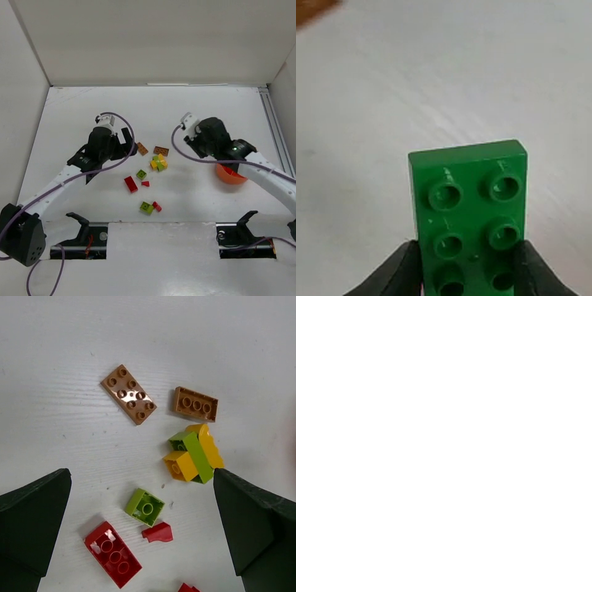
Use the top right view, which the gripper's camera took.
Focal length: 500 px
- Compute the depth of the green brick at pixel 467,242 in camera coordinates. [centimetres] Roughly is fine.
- That's 14cm.
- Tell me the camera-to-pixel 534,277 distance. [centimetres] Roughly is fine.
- Around 11cm.
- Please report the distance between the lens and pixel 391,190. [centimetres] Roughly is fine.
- Maybe 30cm.
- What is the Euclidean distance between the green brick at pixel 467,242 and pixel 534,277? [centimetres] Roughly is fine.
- It's about 4cm.
